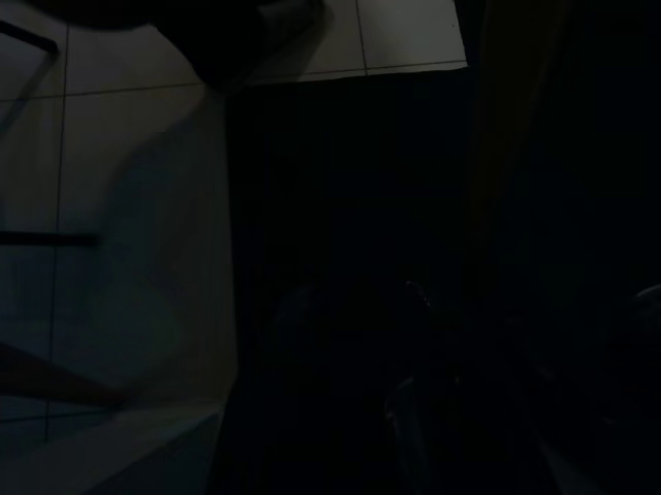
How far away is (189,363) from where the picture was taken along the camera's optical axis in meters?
0.723

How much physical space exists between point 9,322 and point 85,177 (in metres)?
0.297

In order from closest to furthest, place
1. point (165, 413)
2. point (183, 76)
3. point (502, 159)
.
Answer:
1. point (502, 159)
2. point (165, 413)
3. point (183, 76)

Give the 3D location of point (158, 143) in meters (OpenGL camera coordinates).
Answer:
(-0.341, 0.204, -0.807)

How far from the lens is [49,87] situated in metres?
0.837

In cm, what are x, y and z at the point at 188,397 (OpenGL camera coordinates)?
(-24.9, -25.8, -71.1)

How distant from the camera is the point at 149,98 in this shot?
0.827m

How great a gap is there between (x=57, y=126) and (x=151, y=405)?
57.8cm

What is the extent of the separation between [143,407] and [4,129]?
620mm

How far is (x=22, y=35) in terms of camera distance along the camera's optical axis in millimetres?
815

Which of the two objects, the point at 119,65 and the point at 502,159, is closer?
the point at 502,159

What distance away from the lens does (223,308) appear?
0.740m

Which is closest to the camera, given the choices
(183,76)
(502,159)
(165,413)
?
(502,159)

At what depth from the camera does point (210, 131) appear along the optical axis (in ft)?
2.655

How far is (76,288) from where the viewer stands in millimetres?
756

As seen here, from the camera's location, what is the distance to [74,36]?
863 mm

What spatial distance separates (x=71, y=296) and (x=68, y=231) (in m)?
0.124

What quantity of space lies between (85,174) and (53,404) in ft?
1.388

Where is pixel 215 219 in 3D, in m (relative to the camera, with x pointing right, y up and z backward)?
(-0.219, 0.054, -0.774)

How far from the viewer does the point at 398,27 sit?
859mm

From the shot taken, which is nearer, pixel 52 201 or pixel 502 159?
pixel 502 159

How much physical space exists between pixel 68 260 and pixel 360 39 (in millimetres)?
719

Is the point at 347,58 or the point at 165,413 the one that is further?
the point at 347,58
